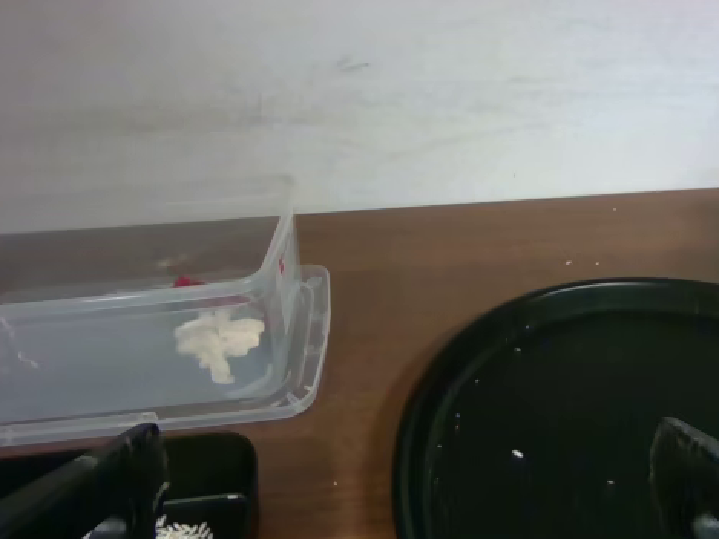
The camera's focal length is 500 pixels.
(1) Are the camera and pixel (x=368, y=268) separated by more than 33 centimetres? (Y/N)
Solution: Y
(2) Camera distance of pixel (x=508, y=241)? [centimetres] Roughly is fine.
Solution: Approximately 52 centimetres
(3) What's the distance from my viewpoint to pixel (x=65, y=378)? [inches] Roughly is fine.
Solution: Approximately 13 inches
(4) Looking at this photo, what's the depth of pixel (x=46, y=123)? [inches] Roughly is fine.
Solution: Approximately 24 inches
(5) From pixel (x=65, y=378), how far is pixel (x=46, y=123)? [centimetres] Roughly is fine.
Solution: Approximately 39 centimetres
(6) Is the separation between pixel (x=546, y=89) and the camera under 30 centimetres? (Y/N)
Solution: N
